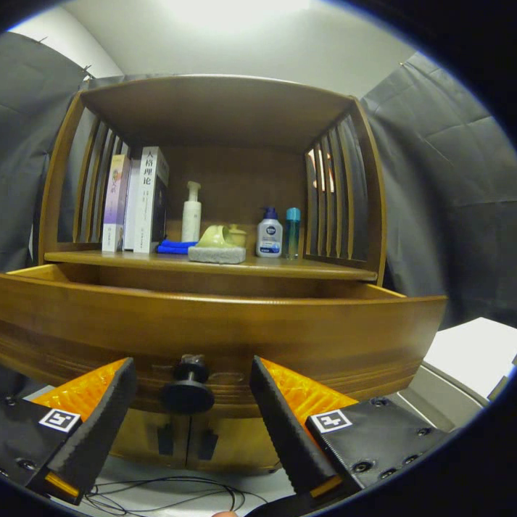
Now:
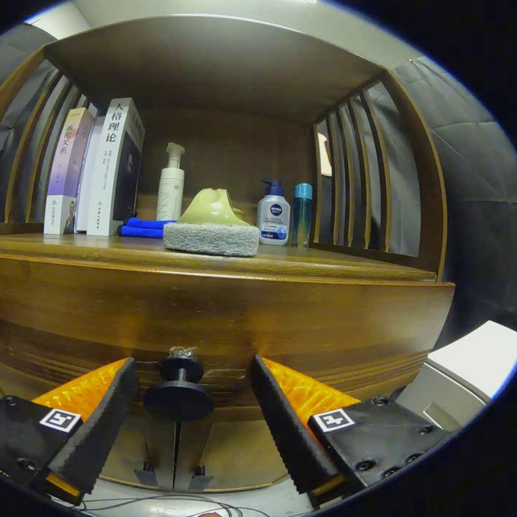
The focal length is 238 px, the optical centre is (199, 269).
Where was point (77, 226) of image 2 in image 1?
[125, 246]
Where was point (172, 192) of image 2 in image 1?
[192, 220]
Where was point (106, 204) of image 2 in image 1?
[147, 230]
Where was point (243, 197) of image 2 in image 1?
[247, 220]
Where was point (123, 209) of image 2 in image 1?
[158, 233]
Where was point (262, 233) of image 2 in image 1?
[260, 249]
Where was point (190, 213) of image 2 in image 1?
[202, 241]
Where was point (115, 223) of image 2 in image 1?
[153, 244]
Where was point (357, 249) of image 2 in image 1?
[332, 257]
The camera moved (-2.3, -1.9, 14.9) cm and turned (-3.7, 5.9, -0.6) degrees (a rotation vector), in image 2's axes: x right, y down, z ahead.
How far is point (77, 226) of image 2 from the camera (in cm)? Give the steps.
Same point in image 1: (125, 246)
Lens distortion: too large to triangulate
Depth by eye ≈ 32.9 cm
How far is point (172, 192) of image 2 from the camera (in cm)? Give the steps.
Same point in image 1: (192, 220)
Lens distortion: too large to triangulate
Depth by eye ≈ 38.2 cm
